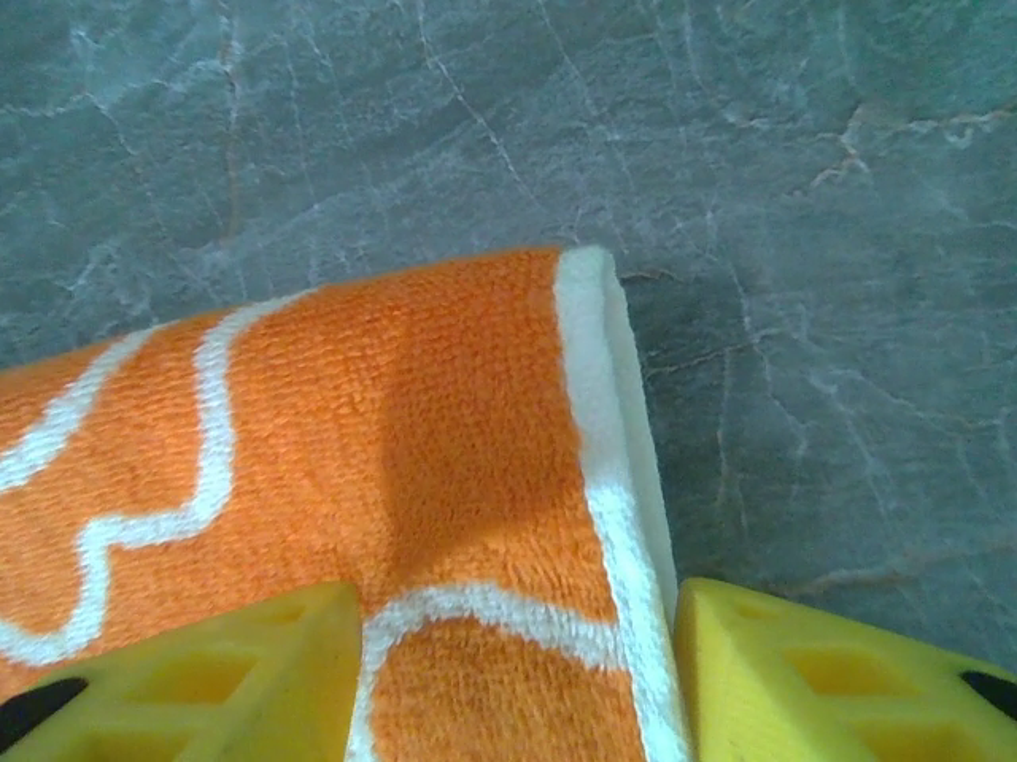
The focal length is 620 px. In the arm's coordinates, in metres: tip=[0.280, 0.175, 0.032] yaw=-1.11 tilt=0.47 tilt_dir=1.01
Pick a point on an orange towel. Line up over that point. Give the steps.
Orange towel: at (425, 435)
Spot straight below the gripper: (517, 609)
Error right in the image: about -0.013 m
Error up in the image: about 0.026 m
Image right, in the arm's axes = (cos(yaw), sin(yaw)) = (cos(-1.11), sin(-1.11)) = (0.445, -0.896)
Image up, in the arm's axes = (-sin(yaw), cos(yaw)) = (0.896, 0.445)
Move = error right * image right + error up * image up = -0.013 * (0.445, -0.896) + 0.026 * (0.896, 0.445) = (0.018, 0.023) m
Target = tip + move = (0.280, 0.175) + (0.018, 0.023) = (0.298, 0.198) m
Distance to move = sqrt(0.018^2 + 0.023^2) = 0.029 m
Lined up before the move (within 0.02 m)? 0.029 >= 0.02, so no
